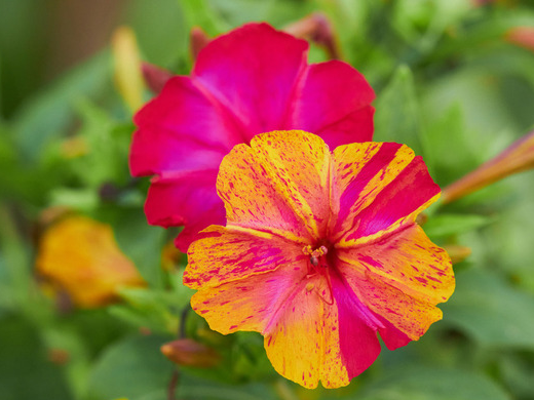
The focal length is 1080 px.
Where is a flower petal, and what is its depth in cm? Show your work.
Pixel: (237, 255)
Edge pixels: (189, 262), (299, 248)
Span in pixels = sqrt((299 - 189)^2 + (262 - 248)^2) = 111 px
Actual span ≈ 1.0 cm
Distance from the camera = focal length * actual span / span in pixels = 1080 * 1.0 / 111 = 9.7 cm
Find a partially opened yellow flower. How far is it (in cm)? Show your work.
Pixel: (85, 262)
Edge pixels: (44, 233), (145, 285)
Span in pixels = sqrt((145 - 44)^2 + (285 - 233)^2) = 114 px
Actual span ≈ 1.5 cm
Distance from the camera = focal length * actual span / span in pixels = 1080 * 1.5 / 114 = 14.2 cm
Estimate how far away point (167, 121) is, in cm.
11.0
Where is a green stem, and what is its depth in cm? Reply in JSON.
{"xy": [11, 249], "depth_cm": 17.3}
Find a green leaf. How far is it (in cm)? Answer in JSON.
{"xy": [525, 326], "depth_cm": 13.1}
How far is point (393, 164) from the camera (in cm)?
10.2
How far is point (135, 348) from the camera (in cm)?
13.0
